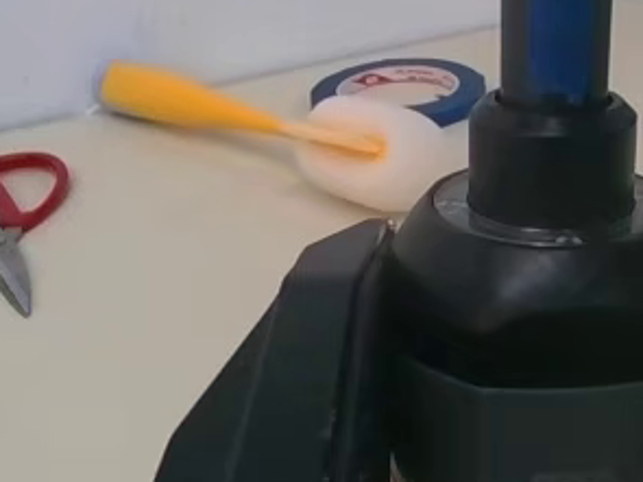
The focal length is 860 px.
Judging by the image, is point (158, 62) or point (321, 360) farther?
point (158, 62)

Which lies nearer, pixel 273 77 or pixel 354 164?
pixel 354 164

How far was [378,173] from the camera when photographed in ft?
1.288

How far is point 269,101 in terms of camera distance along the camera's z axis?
0.598 m

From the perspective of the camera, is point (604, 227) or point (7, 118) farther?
point (7, 118)

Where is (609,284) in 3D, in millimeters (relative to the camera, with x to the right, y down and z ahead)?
(26, 4, 75)

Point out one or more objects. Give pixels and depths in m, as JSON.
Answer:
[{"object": "electric screwdriver", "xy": [543, 448], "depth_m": 0.078}]

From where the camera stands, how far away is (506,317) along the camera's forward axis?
0.076 meters

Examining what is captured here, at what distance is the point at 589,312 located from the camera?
75 millimetres

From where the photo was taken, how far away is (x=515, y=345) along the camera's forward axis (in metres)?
0.076

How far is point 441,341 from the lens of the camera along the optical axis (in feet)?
0.264

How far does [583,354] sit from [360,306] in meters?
0.020

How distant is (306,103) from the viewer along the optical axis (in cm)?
58.4

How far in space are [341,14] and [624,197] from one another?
23.35 inches

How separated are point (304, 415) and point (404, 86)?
0.522 metres

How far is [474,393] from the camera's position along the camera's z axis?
79 mm

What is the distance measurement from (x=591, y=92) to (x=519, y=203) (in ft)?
0.041

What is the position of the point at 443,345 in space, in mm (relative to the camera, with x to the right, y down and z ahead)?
(11, 10, 80)
